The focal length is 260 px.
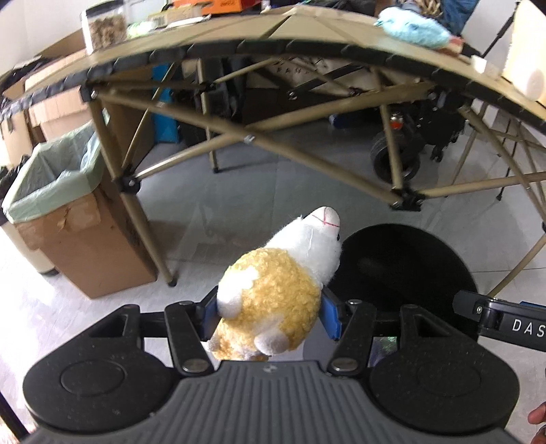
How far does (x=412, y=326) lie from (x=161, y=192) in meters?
0.823

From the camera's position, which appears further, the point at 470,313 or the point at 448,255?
the point at 448,255

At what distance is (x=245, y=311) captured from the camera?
4.63 inches

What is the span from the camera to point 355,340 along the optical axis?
71mm

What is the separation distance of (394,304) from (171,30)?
59.6 cm

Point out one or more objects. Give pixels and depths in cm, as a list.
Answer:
- wheel [380,154]: 73.0 cm
- folding table [266,44]: 12.0 cm
- plush sheep [276,294]: 11.9 cm
- cardboard box [82,253]: 40.6 cm
- black bin [406,270]: 36.9 cm

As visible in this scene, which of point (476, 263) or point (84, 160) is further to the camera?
point (476, 263)

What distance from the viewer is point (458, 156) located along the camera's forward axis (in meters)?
0.959

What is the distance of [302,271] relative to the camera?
0.134 metres

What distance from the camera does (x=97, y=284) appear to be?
48.9cm

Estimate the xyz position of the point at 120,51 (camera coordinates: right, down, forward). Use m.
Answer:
(-0.141, -0.166, 0.164)

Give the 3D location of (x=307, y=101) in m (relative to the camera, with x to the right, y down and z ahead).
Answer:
(0.186, -0.639, 1.171)

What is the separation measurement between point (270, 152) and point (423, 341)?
0.900 m

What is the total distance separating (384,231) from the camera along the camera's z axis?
327mm

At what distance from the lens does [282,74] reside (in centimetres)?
66.0

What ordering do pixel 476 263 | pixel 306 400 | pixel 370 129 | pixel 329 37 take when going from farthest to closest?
pixel 370 129 → pixel 476 263 → pixel 329 37 → pixel 306 400

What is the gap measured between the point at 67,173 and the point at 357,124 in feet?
3.721

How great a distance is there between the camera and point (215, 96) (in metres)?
0.671
